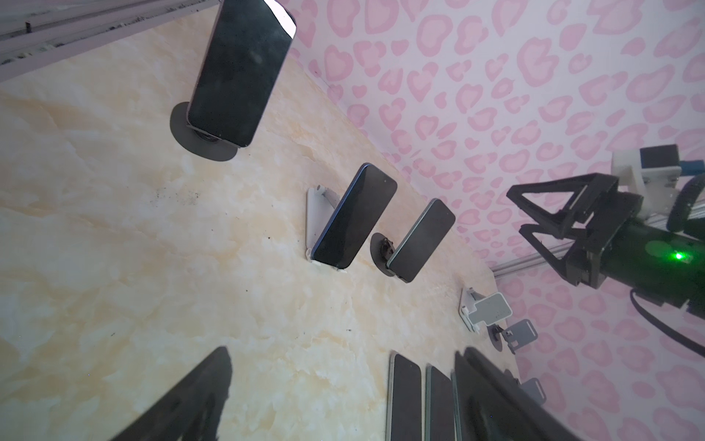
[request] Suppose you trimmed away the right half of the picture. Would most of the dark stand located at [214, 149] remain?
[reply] Yes.
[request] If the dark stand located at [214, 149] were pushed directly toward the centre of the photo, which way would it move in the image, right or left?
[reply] Right.
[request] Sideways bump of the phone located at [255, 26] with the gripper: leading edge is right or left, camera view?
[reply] Left.
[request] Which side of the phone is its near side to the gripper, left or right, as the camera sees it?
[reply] Right.
